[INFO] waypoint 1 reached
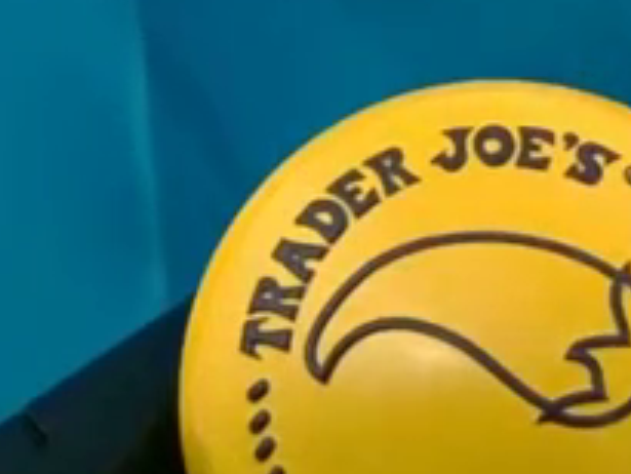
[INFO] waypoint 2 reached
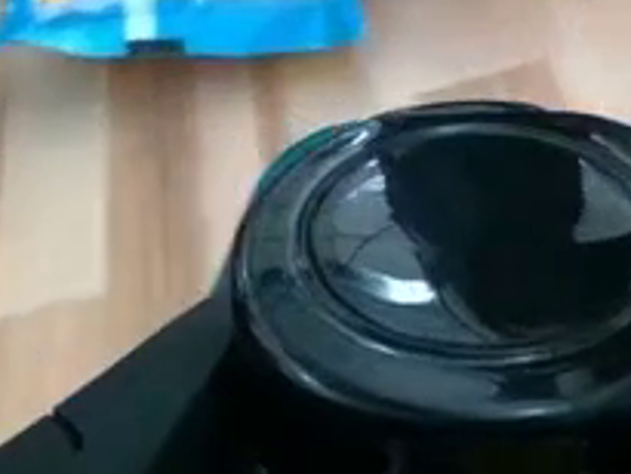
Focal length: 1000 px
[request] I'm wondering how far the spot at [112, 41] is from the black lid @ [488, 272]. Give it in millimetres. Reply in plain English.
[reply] Measured point to point, the black lid @ [488, 272] and the spot at [112, 41] are 219 millimetres apart.
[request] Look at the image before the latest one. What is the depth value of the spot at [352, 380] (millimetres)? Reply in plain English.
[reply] The distance between the lens and the spot at [352, 380] is 73 millimetres.
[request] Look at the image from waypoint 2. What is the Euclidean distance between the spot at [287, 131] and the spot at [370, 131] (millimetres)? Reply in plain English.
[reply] The spot at [370, 131] lies at a distance from the spot at [287, 131] of about 176 millimetres.
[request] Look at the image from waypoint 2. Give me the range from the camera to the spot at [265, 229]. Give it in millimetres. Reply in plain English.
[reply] The camera sees the spot at [265, 229] at a depth of 90 millimetres.
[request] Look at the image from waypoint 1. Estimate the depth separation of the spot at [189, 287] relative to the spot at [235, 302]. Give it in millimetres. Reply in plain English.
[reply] Along the optical axis, the spot at [189, 287] is offset behind the spot at [235, 302] by 136 millimetres.
